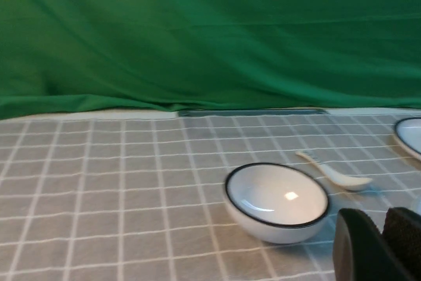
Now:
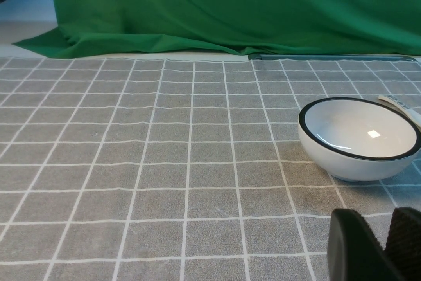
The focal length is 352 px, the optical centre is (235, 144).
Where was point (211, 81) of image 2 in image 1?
[140, 141]
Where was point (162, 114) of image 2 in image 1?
[92, 180]
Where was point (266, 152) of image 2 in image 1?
[197, 216]
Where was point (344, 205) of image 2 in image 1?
[271, 268]
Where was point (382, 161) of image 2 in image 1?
[297, 227]
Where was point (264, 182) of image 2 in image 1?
[196, 249]
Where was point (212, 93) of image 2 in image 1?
[142, 155]
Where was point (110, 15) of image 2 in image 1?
[34, 77]
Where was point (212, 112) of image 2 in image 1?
[143, 177]
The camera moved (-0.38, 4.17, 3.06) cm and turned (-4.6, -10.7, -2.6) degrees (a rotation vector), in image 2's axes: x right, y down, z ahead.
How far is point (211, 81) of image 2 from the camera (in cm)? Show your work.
Match in image 1: (140, 141)
Lens distortion: small
Corrected for the turn = (140, 141) rotated by (4.6, 10.7, 2.6) degrees = (209, 110)
Disparity in y = 110 − 81 = 29 px
Pixels from centre = 110 − 144 = -34 px
Depth = (focal length × move down − pixels from centre × move ahead) / disparity = (352 × 4.17 − (-34) × 3.06) / 29 = (1467.84 − (-104.04)) / 29 = 1571.88 / 29 = 54.2 cm
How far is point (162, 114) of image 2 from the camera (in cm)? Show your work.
Match in image 1: (92, 180)
Lens distortion: small
Corrected for the turn = (92, 180) rotated by (4.6, 10.7, 2.6) degrees = (164, 146)
Disparity in y = 146 − 114 = 32 px
Pixels from centre = 146 − 144 = 2 px
Depth = (focal length × move down − pixels from centre × move ahead) / disparity = (352 × 4.17 − 2 × 3.06) / 32 = (1467.84 − 6.12) / 32 = 1461.72 / 32 = 45.7 cm
